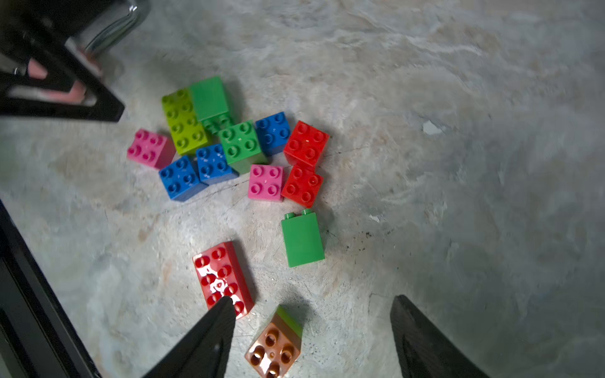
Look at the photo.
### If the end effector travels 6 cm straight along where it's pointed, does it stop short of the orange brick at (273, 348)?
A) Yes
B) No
B

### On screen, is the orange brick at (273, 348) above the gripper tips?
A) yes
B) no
B

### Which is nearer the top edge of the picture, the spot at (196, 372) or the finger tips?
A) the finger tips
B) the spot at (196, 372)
A

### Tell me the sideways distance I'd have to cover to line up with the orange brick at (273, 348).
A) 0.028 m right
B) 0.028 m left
B

